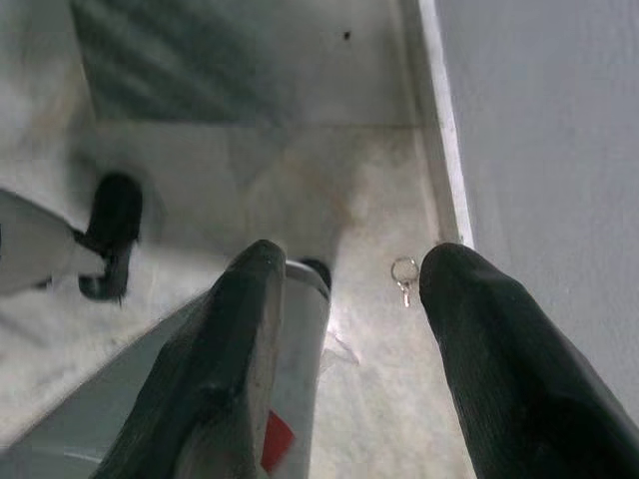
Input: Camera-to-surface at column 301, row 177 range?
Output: around 60.7 centimeters
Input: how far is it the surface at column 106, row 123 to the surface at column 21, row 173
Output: around 14.9 centimeters
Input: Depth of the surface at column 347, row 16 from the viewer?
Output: around 59.0 centimeters
